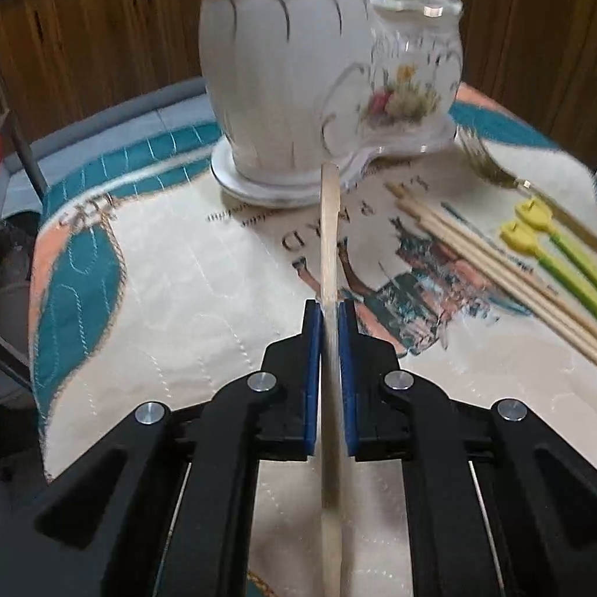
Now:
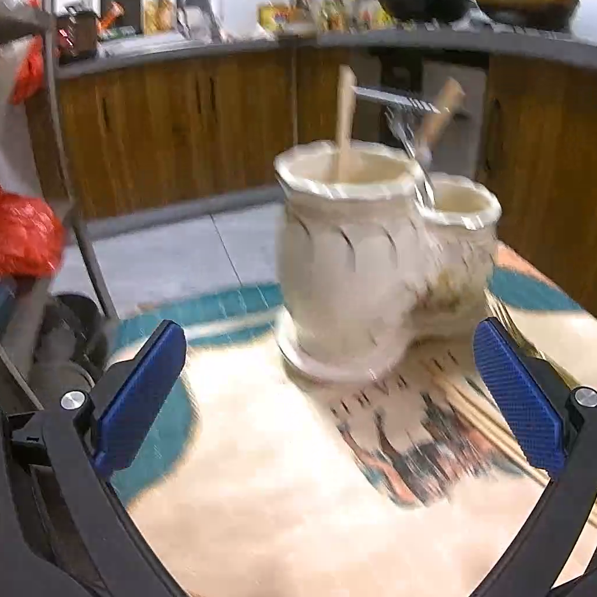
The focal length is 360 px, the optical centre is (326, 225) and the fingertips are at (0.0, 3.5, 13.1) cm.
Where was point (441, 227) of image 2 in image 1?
[395, 13]
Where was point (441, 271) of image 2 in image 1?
[399, 64]
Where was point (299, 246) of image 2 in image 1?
[225, 29]
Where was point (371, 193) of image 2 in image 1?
out of view
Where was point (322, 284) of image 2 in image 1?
[254, 67]
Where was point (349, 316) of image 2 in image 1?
[291, 105]
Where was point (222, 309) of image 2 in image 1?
[152, 153]
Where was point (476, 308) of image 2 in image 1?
[444, 130]
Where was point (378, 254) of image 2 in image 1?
[320, 18]
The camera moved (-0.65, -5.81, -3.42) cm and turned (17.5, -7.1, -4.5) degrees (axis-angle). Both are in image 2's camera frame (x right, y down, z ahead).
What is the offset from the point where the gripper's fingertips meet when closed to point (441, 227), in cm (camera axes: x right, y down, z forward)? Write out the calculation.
Same point in image 1: (395, 13)
Lens distortion: too large to triangulate
Depth by eye ≈ 22.8 cm
Right of the camera ≈ 7.6 cm
Down from the camera ≈ 0.1 cm
From the fingertips = (right, down, depth) − fingertips = (7.6, 0.1, 22.8) − (0.0, 3.5, 13.1) = (7.6, -3.4, 9.7) cm
Is that point where the fingertips would close? no
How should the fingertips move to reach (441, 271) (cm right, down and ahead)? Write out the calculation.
Same point in image 1: (399, 64)
Lens distortion: too large to triangulate
Depth by eye ≈ 23.2 cm
Right of the camera ≈ 7.7 cm
Down from the camera ≈ 3.1 cm
From the fingertips = (right, down, depth) − fingertips = (7.7, 3.1, 23.2) − (0.0, 3.5, 13.1) = (7.7, -0.4, 10.1) cm
Is that point where the fingertips would close? no
